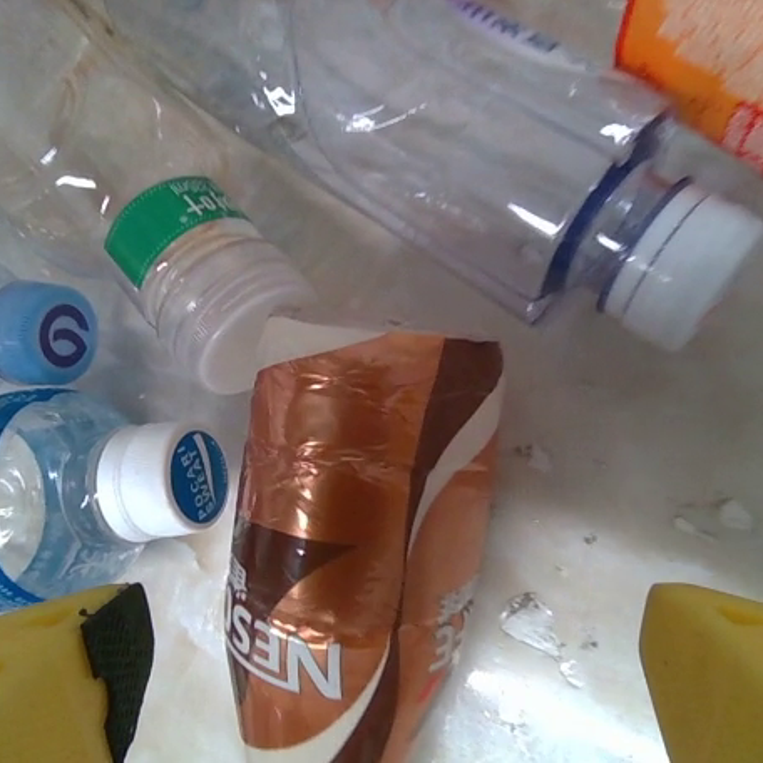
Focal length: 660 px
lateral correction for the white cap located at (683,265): Right 55 mm
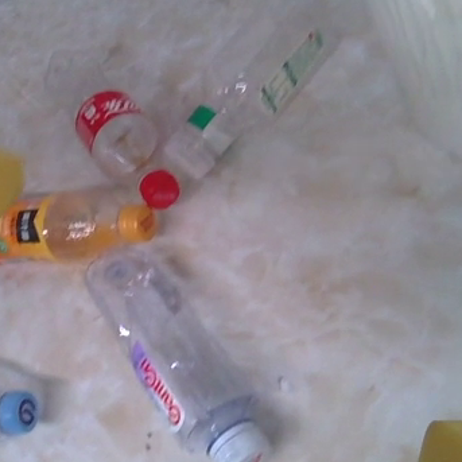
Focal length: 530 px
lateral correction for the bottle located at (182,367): Right 16 mm
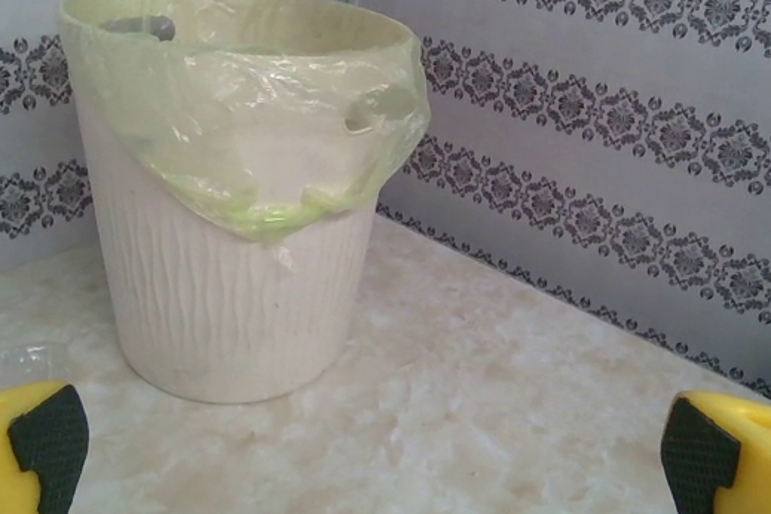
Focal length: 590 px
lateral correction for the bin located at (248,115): Left 73 mm
